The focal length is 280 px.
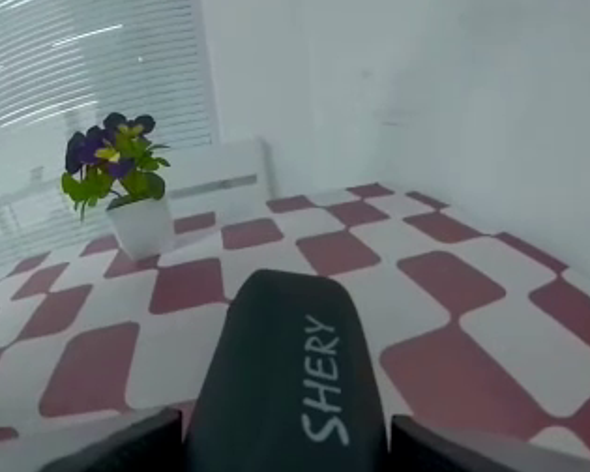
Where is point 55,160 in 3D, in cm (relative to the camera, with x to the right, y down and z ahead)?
(-65.9, -23.3, 64.3)

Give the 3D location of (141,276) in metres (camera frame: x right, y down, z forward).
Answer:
(-0.151, 0.037, 0.255)

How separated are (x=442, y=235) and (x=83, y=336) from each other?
34.4cm

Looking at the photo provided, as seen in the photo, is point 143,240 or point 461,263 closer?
point 461,263

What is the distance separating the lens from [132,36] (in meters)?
0.608

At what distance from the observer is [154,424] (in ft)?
0.265

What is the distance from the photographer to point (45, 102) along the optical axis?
58.5cm

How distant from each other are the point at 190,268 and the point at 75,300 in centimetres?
11.8

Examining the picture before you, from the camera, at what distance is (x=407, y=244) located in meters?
0.269

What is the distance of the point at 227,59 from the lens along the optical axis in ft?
2.266

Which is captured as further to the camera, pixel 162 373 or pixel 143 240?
pixel 143 240

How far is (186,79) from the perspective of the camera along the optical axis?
69.3 centimetres

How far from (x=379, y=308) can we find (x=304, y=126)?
2.318 ft

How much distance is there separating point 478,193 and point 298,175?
0.567 meters

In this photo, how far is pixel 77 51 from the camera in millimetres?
572

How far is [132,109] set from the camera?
26.57 inches

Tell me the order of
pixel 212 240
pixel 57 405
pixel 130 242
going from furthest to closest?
pixel 212 240, pixel 130 242, pixel 57 405

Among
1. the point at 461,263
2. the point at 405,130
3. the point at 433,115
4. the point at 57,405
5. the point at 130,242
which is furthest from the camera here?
the point at 405,130

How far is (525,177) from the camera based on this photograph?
10.24 inches

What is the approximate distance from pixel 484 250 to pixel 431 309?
0.391 ft

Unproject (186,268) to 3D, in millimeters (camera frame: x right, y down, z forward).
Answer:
(-105, 30, 262)

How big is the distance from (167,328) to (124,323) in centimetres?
4.2

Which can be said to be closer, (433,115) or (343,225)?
(343,225)
